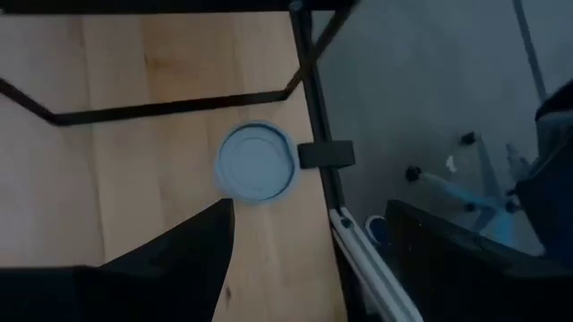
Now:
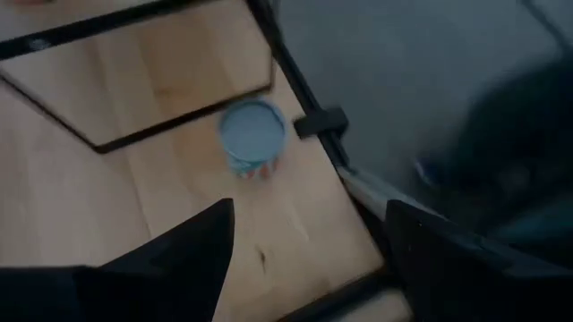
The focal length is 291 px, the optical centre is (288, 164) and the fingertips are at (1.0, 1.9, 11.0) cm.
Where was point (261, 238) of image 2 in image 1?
[235, 271]
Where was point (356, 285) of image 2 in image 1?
out of view
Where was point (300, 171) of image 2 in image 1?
[291, 204]
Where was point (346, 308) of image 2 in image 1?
out of view
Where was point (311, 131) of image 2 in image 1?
[314, 164]
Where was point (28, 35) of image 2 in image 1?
out of view
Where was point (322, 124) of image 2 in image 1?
[328, 160]
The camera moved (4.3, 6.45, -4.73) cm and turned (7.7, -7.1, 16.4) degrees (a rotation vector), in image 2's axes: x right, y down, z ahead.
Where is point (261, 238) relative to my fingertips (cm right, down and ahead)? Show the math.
Match in image 1: (235, 271)
Lens distortion: small
With the camera's turn undone = (235, 271) rotated by (-7.7, 7.1, -16.4) degrees = (309, 323)
Disparity in y = 323 - 238 = 85 px
Pixels from centre = 323 - 164 = 159 px
Depth = (focal length × move down - pixels from centre × move ahead) / disparity = (291 × 6.45 - 159 × (-4.73)) / 85 = (1876.95 - (-752.07)) / 85 = 2629.02 / 85 = 30.9 cm
Right of the camera = (x - centre x) × depth / focal length = (261 - 288) × 30.9 / 291 = -2.9 cm
Down from the camera = (y - centre y) × depth / focal length = (238 - 164) × 30.9 / 291 = 7.9 cm
Offset = (right, down, depth) - fingertips = (-2.9, 7.9, 30.9) - (1.0, 1.9, 11.0) = (-3.9, 6.0, 19.9) cm
Is that point where the fingertips would close? no
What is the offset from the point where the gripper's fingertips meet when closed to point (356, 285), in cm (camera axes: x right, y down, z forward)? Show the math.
Match in image 1: out of view, so can't triangulate
Depth by eye ≈ 28.5 cm
Right of the camera ≈ 6.7 cm
Down from the camera ≈ 12.0 cm
Offset = (right, down, depth) - fingertips = (6.7, 12.0, 28.5) - (1.0, 1.9, 11.0) = (5.7, 10.1, 17.5) cm
Is that point where the fingertips would close? no
